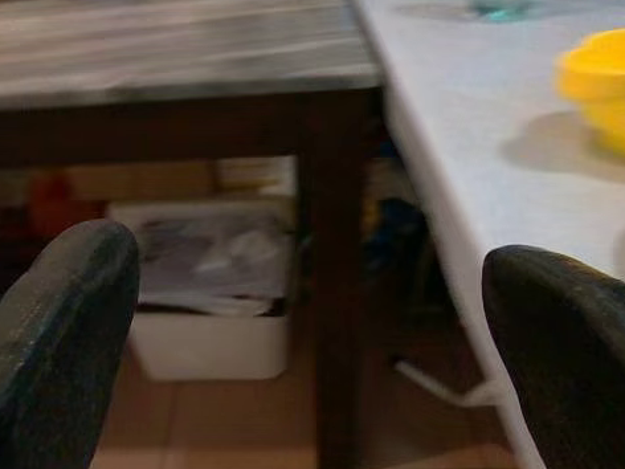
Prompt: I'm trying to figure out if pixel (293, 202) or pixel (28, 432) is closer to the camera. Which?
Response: pixel (28, 432)

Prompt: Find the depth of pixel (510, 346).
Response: I'd estimate 96 mm.

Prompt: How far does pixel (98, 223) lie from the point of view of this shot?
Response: 91 mm.

